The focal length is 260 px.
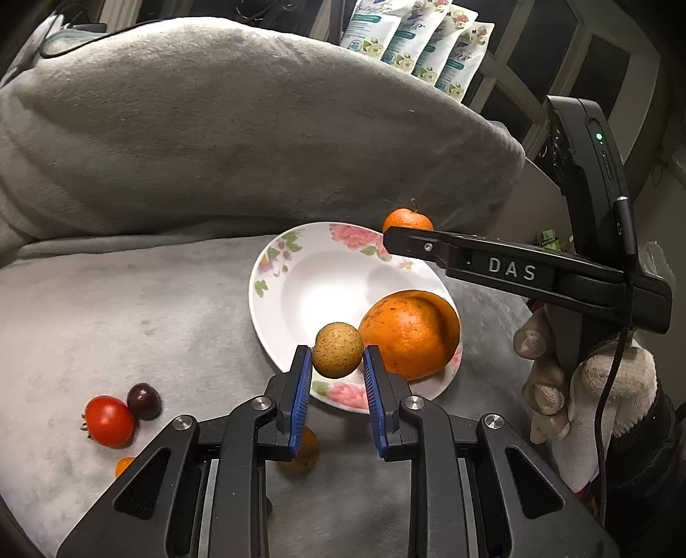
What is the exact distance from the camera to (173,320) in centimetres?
16.6

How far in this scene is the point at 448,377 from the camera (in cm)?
17.6

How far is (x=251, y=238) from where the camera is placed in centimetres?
24.8

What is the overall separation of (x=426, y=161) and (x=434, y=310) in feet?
0.648

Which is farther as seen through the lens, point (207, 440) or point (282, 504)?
point (282, 504)

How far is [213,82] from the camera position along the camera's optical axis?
125 millimetres

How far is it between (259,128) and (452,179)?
0.249 meters

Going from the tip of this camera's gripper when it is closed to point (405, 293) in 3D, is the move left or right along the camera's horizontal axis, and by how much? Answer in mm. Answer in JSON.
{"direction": "right", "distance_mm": 47}

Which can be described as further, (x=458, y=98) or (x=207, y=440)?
(x=458, y=98)

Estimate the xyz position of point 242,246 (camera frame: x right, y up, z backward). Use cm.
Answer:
(-9.1, 3.7, -23.8)

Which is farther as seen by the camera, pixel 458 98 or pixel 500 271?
pixel 458 98

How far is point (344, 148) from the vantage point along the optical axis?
0.215 m

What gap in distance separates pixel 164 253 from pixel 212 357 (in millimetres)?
113

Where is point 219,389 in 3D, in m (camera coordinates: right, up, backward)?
(-0.077, -0.068, -0.148)

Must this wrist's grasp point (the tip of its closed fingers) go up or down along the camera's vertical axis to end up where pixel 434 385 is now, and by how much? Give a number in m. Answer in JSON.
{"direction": "down", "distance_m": 0.037}

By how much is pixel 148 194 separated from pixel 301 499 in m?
0.247

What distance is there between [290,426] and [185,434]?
3.3 cm

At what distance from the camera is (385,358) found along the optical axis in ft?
0.497

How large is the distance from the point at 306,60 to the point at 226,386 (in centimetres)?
23.9

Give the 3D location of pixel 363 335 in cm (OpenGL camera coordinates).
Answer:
(1.7, -3.2, -16.9)

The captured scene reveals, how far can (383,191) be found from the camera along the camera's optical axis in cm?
27.9

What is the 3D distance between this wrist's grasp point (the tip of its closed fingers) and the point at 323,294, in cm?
9.9

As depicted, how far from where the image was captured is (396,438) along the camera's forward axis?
6.8 cm

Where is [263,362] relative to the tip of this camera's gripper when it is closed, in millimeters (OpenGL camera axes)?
(-51, -19, -43)

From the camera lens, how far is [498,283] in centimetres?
9.4

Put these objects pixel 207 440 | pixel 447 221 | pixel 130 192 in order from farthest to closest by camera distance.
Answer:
pixel 447 221
pixel 130 192
pixel 207 440

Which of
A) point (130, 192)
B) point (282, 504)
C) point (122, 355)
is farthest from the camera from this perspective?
point (130, 192)
